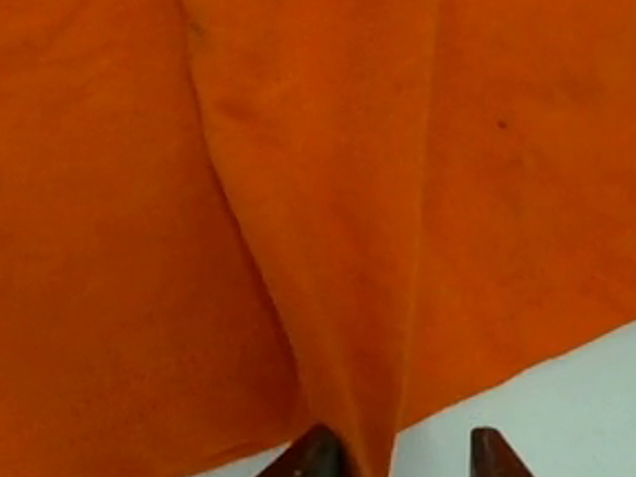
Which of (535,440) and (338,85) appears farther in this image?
(535,440)

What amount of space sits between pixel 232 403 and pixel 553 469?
8.8cm

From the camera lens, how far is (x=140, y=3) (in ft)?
0.523

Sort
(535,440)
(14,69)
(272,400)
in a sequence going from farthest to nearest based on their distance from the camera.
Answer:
(535,440) > (272,400) > (14,69)

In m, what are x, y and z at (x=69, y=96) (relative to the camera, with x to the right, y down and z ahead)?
(-0.042, -0.024, 0.158)

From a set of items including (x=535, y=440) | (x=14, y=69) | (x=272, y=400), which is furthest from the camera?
(x=535, y=440)

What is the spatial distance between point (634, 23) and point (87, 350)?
0.426ft

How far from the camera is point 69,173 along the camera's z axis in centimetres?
16.0

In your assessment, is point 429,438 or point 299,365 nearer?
point 299,365

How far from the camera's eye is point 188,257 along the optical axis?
168 millimetres

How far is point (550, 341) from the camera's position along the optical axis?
0.620ft

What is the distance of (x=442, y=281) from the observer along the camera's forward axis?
7.14 inches

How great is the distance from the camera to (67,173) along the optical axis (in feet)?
0.523

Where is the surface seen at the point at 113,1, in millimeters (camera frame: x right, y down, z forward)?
(-34, -40, 158)

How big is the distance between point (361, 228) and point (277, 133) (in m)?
0.023

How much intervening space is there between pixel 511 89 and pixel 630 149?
0.031 m

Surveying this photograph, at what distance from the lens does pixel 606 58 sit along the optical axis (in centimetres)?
18.3

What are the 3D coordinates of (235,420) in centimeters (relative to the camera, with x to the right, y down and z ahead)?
(-1.6, 3.6, 17.4)

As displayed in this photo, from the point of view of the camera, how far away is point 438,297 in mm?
181

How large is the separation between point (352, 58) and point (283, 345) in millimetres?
57

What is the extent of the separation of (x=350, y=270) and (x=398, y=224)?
0.50 inches

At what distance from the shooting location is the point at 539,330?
188mm

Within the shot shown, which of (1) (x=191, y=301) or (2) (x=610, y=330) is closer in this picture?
(1) (x=191, y=301)
